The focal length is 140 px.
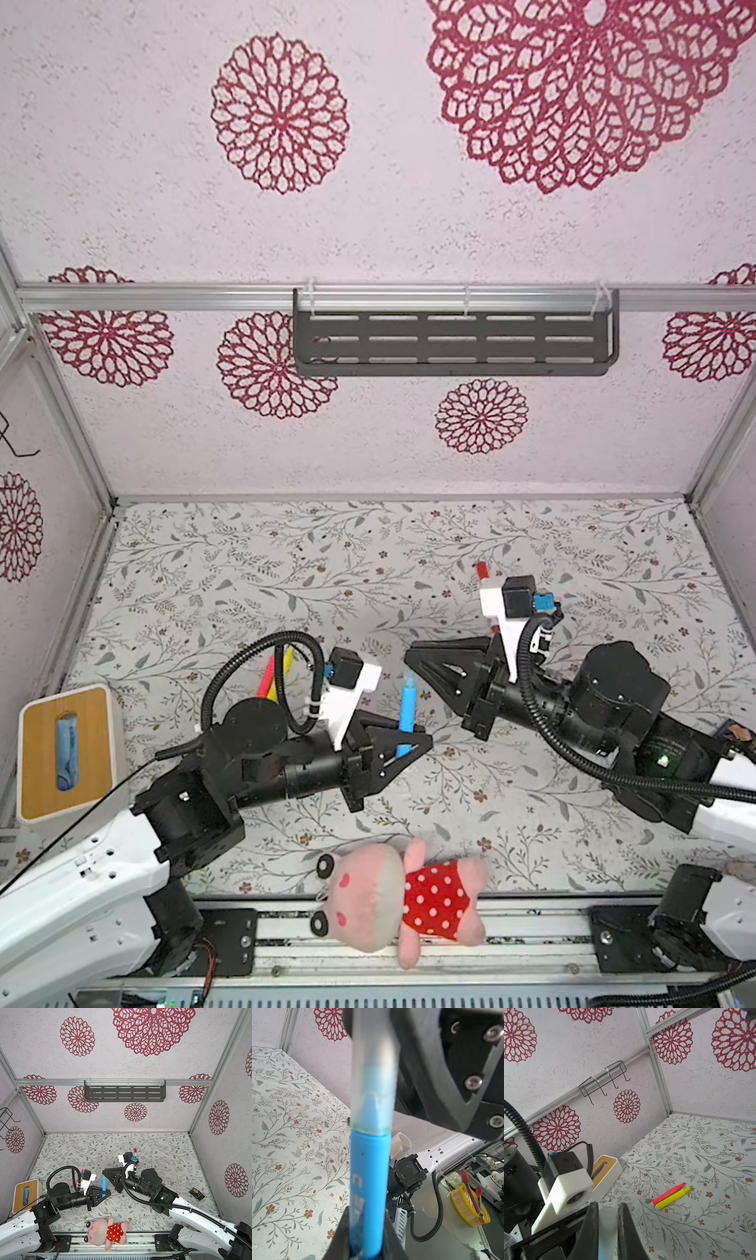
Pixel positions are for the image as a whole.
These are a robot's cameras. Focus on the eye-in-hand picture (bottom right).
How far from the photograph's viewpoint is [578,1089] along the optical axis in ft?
1.915

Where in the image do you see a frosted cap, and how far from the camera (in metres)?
[605, 1231], 0.086 metres

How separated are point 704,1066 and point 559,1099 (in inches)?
24.19

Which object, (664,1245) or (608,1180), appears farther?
(608,1180)

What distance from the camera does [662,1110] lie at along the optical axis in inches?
35.93

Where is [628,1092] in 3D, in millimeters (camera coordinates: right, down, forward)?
(-14, -209, 755)

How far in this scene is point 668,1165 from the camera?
0.569 m

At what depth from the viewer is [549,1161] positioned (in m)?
0.125

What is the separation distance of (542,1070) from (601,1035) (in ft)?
0.990

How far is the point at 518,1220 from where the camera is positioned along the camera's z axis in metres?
0.162

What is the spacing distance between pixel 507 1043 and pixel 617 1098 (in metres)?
0.487

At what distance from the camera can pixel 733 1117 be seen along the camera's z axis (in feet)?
2.194

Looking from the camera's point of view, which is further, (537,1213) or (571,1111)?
(571,1111)

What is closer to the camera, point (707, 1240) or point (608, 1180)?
point (707, 1240)

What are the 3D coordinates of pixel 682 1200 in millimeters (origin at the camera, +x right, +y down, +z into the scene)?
(147, 181, 444)

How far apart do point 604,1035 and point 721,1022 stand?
0.439m

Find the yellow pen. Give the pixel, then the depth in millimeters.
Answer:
[674, 1198], 448 millimeters

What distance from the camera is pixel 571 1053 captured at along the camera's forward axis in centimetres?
56.3

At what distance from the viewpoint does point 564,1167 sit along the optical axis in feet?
0.410
